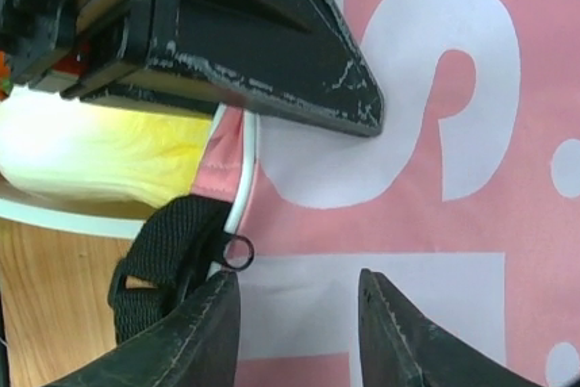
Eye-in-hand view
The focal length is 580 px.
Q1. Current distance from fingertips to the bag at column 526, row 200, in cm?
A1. 10.4

